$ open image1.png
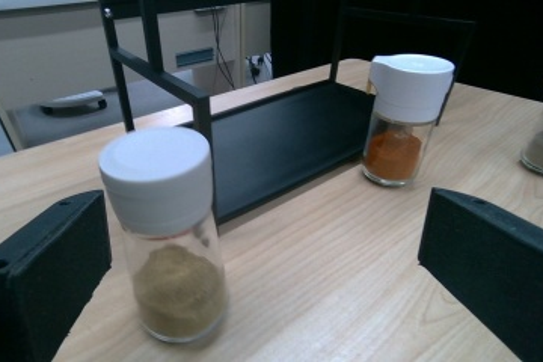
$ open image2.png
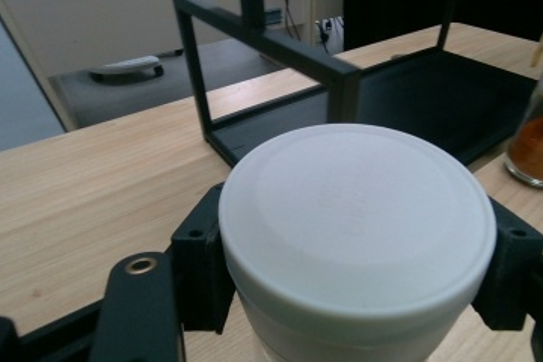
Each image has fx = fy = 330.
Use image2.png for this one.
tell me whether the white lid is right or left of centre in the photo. right
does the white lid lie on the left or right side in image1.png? left
